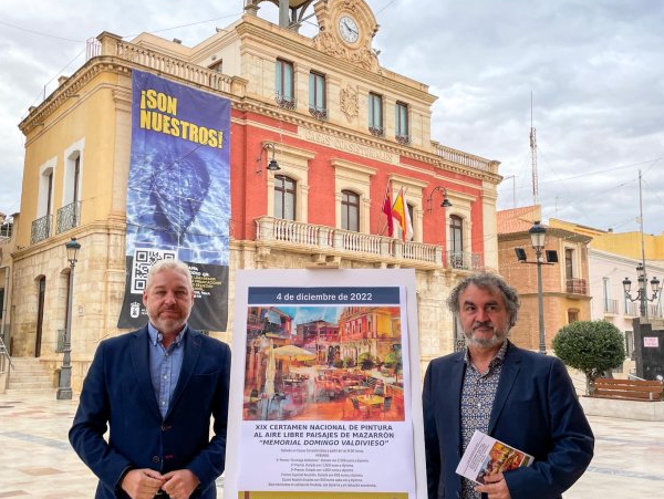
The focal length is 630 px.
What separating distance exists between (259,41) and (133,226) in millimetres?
7477

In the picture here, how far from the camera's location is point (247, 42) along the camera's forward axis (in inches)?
764

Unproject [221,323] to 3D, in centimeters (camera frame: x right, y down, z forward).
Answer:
(-298, 200, 1703)

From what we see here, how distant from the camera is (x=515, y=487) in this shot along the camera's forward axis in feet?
7.08

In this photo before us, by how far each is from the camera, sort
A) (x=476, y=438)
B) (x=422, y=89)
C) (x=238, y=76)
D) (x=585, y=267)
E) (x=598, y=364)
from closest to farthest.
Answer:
(x=476, y=438) < (x=598, y=364) < (x=238, y=76) < (x=422, y=89) < (x=585, y=267)

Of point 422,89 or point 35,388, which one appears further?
point 422,89

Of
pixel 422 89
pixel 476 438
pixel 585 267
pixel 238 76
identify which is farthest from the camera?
pixel 585 267

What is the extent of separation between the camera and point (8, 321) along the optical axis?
808 inches

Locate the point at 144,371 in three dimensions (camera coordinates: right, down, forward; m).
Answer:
(-0.72, 0.47, 2.42)

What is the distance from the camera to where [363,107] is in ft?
73.9

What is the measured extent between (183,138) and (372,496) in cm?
1598

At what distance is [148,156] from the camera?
53.9ft

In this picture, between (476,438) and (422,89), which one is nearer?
(476,438)

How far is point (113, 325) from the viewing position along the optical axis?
16.0 m

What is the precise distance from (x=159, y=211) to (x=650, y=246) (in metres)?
38.5

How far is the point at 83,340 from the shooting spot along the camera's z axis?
15.9m

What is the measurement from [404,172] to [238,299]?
2169 centimetres

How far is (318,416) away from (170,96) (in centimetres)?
1601

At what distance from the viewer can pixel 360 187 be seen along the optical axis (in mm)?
21916

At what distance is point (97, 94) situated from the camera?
1684 centimetres

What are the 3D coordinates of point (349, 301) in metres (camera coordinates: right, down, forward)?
(0.07, 0.20, 2.41)

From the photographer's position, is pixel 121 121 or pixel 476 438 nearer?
pixel 476 438

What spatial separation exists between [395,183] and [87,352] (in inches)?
485
